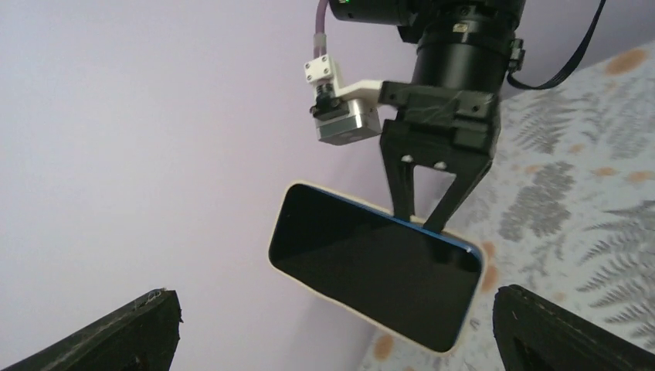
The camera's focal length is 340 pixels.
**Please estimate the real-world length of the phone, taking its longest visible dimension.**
Maybe 0.144 metres.

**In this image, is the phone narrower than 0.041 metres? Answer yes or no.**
no

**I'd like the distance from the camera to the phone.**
The camera is 0.226 metres from the phone.

